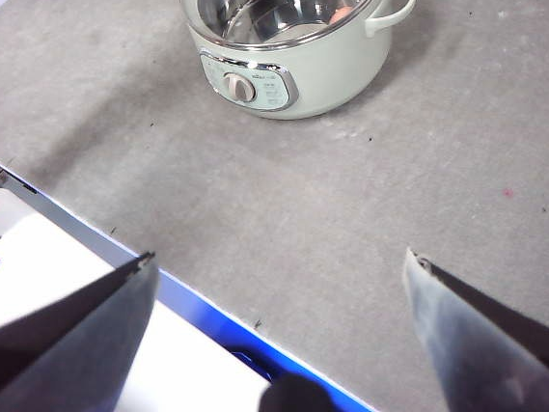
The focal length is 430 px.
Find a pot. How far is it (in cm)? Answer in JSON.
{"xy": [301, 84], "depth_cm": 47.6}
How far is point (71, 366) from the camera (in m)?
0.09
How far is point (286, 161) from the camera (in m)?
0.53
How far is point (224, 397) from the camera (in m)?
0.41
